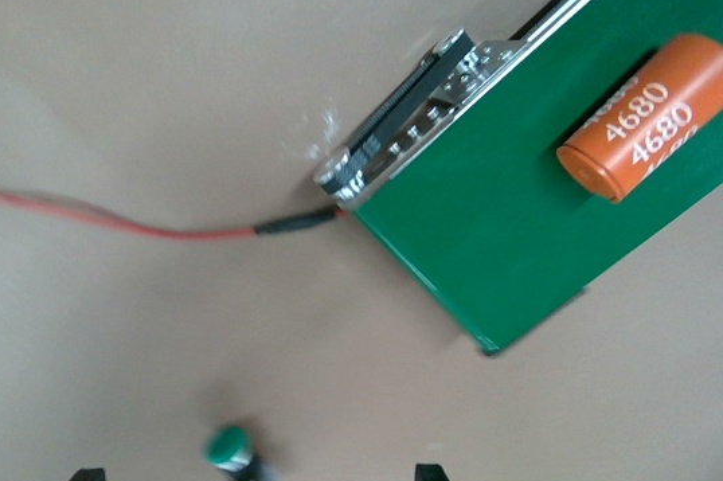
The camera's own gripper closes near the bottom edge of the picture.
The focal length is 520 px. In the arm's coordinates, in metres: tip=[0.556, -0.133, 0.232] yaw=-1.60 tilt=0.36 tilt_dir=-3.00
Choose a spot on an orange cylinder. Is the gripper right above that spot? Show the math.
Orange cylinder: at (673, 94)
Where the gripper would land: (260, 226)
Offset right in the image ≈ 0.221 m
Offset up in the image ≈ 0.096 m
Image right, in the arm's axes = (cos(yaw), sin(yaw)) = (cos(-1.60), sin(-1.60)) = (-0.029, -1.000)
Image up, in the arm's axes = (-sin(yaw), cos(yaw)) = (1.000, -0.029)
Move = offset right · image right + offset up · image up = 0.221 · (-0.029, -1.000) + 0.096 · (1.000, -0.029) = (0.090, -0.224) m
New position = tip + move = (0.556, -0.133) + (0.090, -0.224) = (0.646, -0.357) m
Distance to move = √(0.090² + (-0.224)²) = 0.241 m
Lined up (within 0.02 m)? 0.241 ≥ 0.02, so no
